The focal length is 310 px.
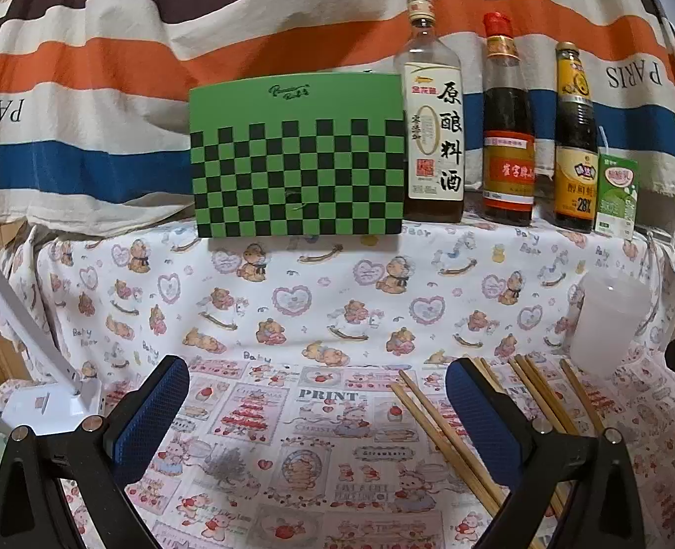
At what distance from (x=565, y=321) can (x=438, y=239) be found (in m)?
0.218

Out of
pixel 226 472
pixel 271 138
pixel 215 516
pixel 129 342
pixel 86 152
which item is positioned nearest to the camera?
pixel 215 516

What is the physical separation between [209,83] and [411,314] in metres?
0.328

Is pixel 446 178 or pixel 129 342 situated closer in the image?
pixel 446 178

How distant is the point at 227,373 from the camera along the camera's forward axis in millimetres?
291

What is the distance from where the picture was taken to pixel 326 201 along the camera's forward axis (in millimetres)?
236

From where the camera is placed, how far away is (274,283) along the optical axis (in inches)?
11.04

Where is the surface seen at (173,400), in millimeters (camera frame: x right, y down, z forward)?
(-55, 43, 85)

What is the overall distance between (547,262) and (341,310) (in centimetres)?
23.3

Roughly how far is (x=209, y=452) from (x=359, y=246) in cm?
21.4

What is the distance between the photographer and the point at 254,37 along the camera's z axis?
238 millimetres

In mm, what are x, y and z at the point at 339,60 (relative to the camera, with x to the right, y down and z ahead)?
(8, -269, 316)

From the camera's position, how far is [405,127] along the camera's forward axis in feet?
0.882

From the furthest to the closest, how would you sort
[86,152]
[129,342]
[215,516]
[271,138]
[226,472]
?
[129,342] → [86,152] → [271,138] → [226,472] → [215,516]

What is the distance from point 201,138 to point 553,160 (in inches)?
15.58

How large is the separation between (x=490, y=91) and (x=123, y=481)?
0.404 meters

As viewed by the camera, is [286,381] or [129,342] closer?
[286,381]

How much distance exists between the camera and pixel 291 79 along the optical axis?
0.198 meters

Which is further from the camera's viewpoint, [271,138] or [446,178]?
[446,178]

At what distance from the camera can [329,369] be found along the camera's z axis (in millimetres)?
306

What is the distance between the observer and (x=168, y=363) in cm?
9.0

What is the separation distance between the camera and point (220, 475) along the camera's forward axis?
16.9cm

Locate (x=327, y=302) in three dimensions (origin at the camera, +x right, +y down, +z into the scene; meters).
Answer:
(-0.010, 0.026, 0.288)
